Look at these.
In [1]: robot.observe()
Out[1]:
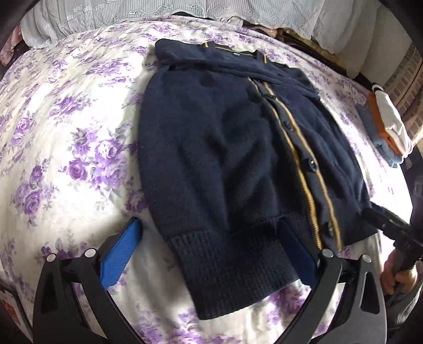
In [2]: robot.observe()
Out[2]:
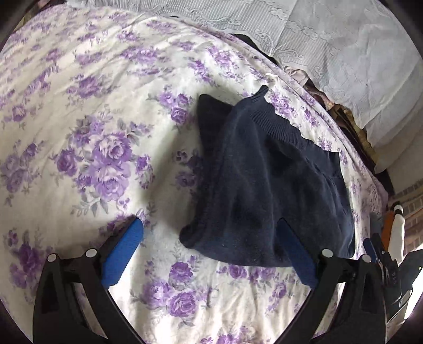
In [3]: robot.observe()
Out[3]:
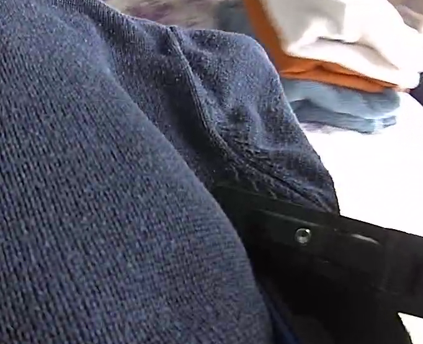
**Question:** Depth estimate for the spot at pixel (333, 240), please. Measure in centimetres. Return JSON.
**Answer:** {"answer_cm": 9.7}

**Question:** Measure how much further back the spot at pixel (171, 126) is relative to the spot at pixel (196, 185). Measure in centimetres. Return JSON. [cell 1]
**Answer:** {"answer_cm": 2.1}

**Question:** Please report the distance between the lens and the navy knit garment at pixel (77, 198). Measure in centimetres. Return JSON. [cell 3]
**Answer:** {"answer_cm": 7.4}

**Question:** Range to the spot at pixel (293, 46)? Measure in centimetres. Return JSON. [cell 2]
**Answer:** {"answer_cm": 33.7}

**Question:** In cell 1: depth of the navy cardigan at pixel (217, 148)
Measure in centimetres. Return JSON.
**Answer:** {"answer_cm": 14.5}

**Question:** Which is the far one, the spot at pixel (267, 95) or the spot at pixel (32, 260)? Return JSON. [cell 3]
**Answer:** {"answer": "spot at pixel (267, 95)"}

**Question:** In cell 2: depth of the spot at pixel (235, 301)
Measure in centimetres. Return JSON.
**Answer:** {"answer_cm": 10.2}

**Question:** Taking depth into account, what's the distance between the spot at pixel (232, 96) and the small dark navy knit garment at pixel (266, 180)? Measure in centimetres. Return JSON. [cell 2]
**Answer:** {"answer_cm": 15.0}

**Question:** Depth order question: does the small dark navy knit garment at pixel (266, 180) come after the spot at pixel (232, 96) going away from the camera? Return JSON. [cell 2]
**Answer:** {"answer": false}

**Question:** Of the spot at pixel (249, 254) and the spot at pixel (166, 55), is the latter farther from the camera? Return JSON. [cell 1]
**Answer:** {"answer": true}

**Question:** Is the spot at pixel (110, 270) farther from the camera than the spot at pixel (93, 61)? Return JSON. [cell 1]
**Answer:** {"answer": false}

